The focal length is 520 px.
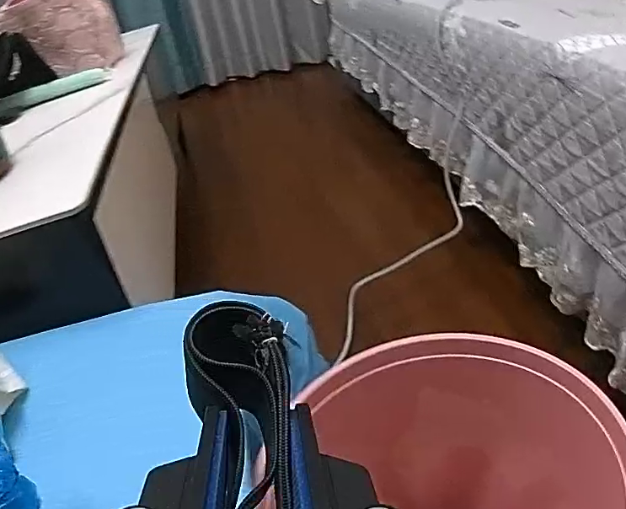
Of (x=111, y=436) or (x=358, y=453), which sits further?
(x=358, y=453)

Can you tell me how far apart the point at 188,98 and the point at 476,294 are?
163.7cm

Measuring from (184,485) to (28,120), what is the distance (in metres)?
0.71

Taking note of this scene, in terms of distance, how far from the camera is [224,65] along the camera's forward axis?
2.09m

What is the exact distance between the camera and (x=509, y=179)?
75.7 centimetres

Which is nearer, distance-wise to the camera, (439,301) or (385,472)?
(385,472)

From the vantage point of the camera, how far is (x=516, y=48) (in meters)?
0.63

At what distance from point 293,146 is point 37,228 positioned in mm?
1155

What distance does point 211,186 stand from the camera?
4.305 ft

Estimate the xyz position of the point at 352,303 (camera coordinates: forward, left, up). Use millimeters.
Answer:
(856, -66, -81)

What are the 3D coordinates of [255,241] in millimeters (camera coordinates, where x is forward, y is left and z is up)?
(1067, 118, 27)

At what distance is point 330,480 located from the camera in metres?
0.09

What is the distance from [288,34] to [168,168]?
144.6 cm

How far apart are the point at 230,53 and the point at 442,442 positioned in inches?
78.89

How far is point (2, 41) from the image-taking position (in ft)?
2.15

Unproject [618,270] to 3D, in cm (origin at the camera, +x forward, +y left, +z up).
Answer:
(53.1, -36.0, -1.2)

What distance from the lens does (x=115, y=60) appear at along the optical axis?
2.748 ft

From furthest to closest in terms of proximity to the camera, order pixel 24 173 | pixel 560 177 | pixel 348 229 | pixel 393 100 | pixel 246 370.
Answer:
1. pixel 393 100
2. pixel 348 229
3. pixel 560 177
4. pixel 24 173
5. pixel 246 370

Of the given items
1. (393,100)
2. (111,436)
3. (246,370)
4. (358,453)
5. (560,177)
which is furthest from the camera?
(393,100)

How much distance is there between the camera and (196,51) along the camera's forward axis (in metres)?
2.02

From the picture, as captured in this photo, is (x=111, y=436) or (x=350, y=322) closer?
(x=111, y=436)

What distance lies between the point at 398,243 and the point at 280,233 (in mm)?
250

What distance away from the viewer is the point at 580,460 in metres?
0.32
